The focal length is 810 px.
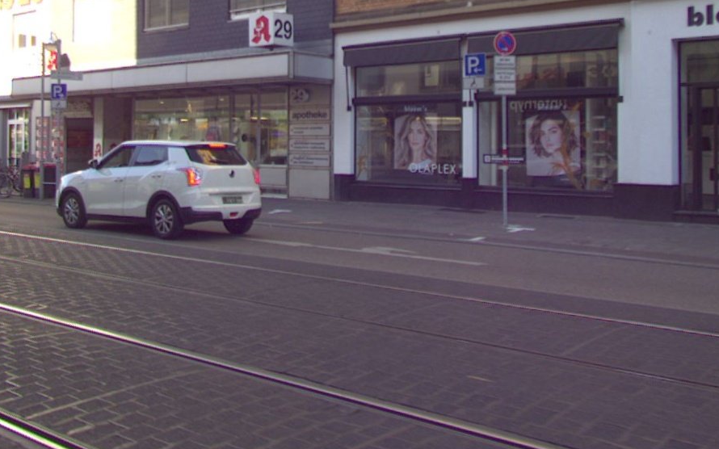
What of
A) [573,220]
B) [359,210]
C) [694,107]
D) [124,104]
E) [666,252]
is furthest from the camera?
[124,104]

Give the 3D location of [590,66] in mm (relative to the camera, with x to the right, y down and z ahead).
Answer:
(4966, -3336, 17643)

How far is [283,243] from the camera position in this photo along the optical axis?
1326 centimetres

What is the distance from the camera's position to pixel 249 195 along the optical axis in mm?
12760

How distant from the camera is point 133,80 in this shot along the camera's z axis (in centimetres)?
2243

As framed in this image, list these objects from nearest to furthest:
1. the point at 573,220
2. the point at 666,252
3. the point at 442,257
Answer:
the point at 442,257, the point at 666,252, the point at 573,220

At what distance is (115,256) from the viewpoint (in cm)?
1327

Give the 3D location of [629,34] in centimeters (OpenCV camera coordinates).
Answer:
(521, -359, 1579)

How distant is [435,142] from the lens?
62.8 ft

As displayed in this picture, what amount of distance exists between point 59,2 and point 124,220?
56.9 feet

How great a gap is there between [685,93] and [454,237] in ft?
18.2

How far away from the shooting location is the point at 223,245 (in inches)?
492

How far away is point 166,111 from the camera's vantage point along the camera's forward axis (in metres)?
29.0

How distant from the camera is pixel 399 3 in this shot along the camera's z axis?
1886 centimetres

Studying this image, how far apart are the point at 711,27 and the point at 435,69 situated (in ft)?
20.8

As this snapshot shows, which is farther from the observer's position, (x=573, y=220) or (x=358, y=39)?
(x=358, y=39)

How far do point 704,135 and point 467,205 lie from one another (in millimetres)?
5841

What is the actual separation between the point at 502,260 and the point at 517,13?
24.6 feet

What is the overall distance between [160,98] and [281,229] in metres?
10.7

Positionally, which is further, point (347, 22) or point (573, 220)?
point (347, 22)

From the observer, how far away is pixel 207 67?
20.6 meters

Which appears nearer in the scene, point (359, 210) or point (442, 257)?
point (442, 257)

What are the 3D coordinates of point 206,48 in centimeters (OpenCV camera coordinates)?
(-445, -492, 2272)
